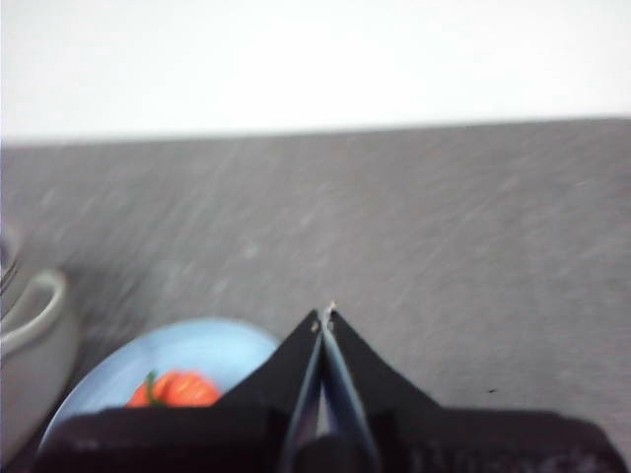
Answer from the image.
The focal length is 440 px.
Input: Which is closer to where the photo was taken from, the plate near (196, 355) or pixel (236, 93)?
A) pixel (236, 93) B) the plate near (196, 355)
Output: B)
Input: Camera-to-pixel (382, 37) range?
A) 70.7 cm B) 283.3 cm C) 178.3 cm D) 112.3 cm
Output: A)
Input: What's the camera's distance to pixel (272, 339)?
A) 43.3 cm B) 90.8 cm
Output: A)
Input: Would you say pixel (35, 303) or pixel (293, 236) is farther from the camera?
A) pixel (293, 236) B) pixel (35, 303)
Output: A)
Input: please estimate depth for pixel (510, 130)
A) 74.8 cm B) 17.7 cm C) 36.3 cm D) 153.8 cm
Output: A)
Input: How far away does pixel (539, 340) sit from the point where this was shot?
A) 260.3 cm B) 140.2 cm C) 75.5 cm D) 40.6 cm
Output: D)
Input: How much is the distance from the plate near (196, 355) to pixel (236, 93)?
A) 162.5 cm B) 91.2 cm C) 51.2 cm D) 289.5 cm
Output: C)
